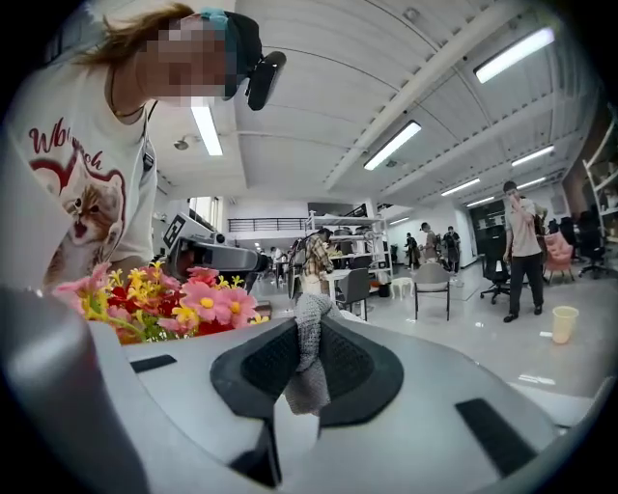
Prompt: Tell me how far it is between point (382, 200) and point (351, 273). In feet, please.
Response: 11.6 ft.

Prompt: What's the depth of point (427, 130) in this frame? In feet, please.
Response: 5.7 ft.

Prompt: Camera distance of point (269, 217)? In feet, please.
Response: 17.0 ft.

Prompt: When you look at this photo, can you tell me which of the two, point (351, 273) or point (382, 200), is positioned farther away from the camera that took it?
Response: Point (382, 200).

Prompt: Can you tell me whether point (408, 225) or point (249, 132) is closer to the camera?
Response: Point (249, 132).

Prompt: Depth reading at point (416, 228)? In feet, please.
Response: 13.7 ft.

